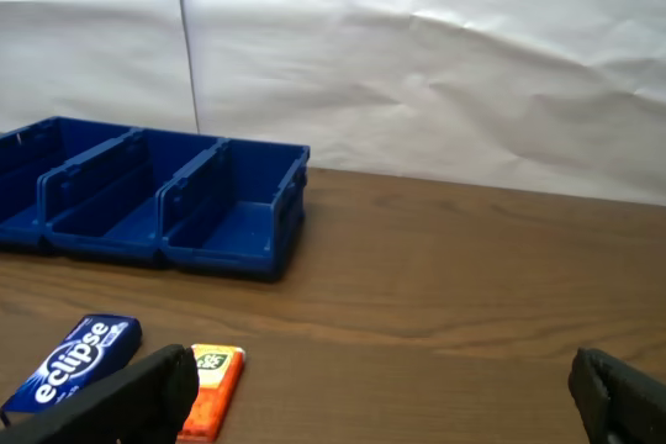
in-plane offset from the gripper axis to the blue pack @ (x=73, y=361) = 20 centimetres left, then 12 centimetres down
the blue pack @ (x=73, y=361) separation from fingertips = 25 centimetres
